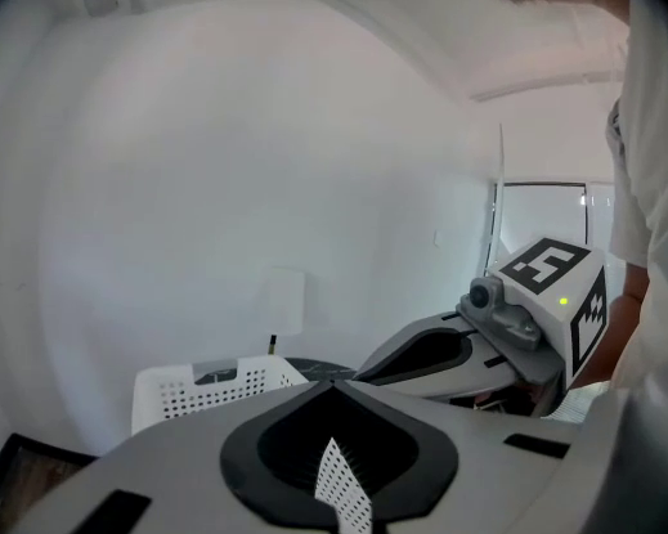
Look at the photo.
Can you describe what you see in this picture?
A wide-angle view of a white-walled room shows a grey and black gripper in front, a white perforated basket behind it, and a second gripper with a marker-covered block next to a person in a white top on the right.
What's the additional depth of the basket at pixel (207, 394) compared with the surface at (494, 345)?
about 15.7 cm
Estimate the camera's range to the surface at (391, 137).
about 86.0 cm
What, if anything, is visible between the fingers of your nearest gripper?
Part of something white with holes
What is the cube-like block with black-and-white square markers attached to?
The other grey gripper device
